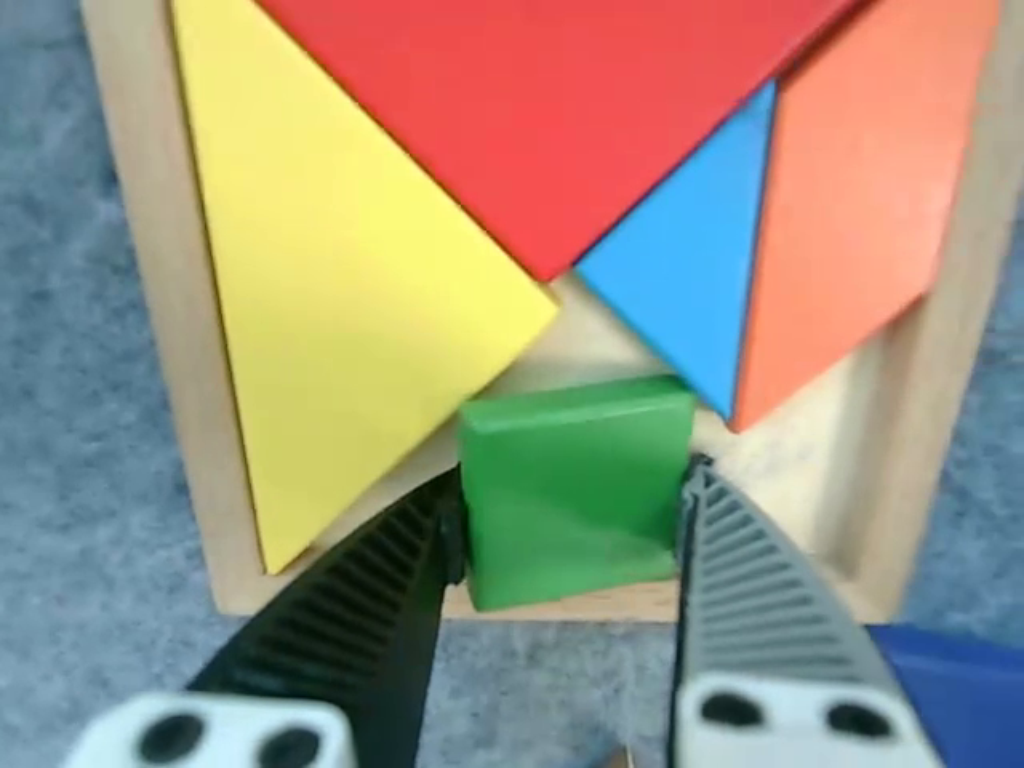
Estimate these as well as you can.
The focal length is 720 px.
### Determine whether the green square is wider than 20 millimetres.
Yes.

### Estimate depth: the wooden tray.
Depth: 101 millimetres.

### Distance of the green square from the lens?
Estimated at 106 millimetres.

